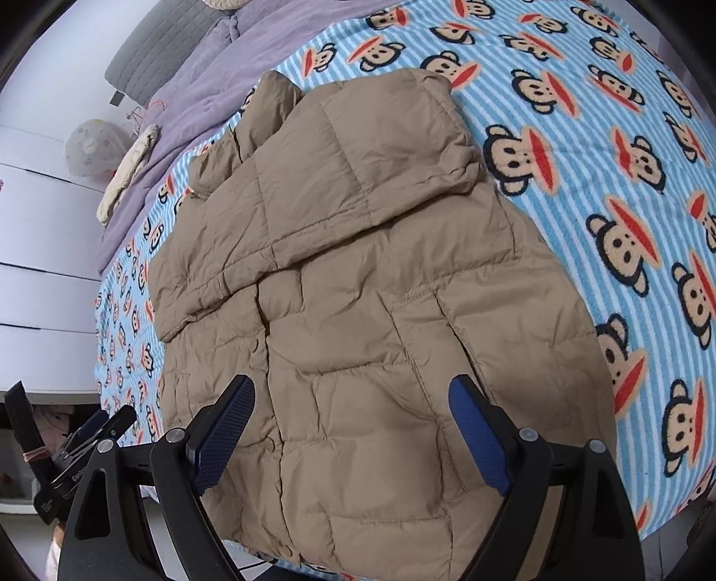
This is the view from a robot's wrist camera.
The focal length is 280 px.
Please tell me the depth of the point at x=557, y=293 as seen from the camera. Approx. 14.5 centimetres.
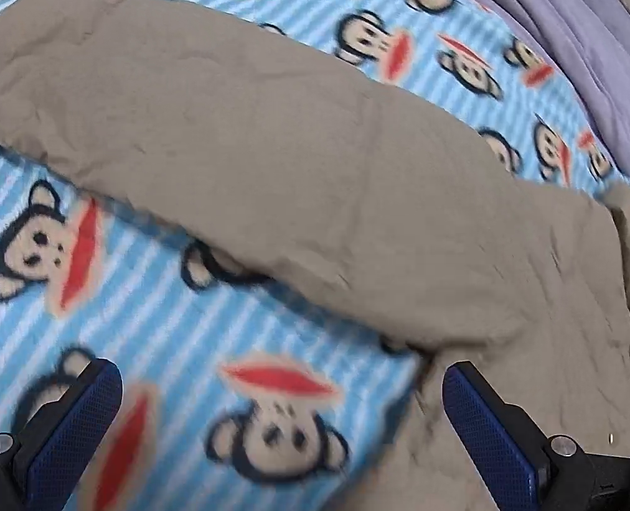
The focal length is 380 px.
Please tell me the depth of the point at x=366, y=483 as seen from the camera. Approx. 15.7 centimetres.
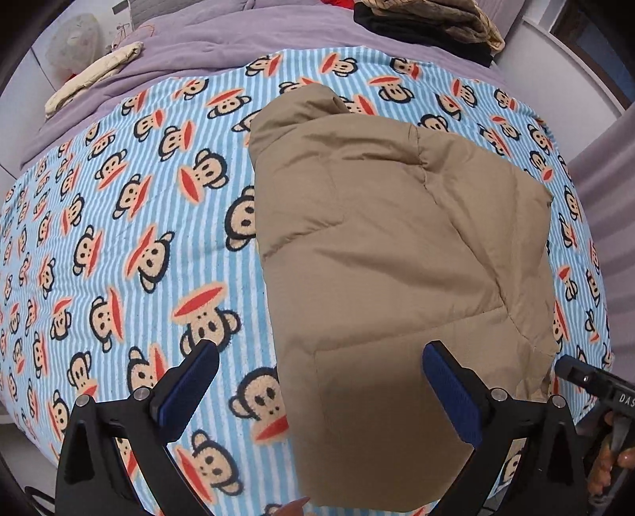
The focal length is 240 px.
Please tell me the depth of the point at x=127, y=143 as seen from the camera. Approx. 24.5 centimetres.
